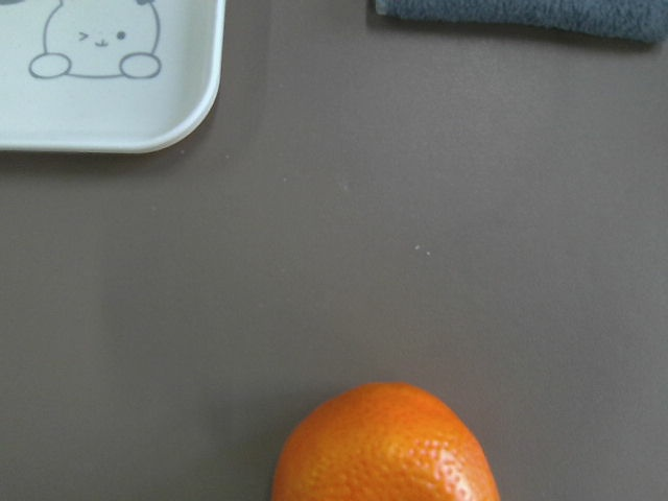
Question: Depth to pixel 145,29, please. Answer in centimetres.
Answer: 21.4 cm

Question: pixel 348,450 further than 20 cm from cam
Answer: no

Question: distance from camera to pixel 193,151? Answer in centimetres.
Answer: 20.7 cm

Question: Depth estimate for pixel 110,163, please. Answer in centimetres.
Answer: 20.9 cm

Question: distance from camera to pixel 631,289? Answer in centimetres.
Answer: 18.8 cm

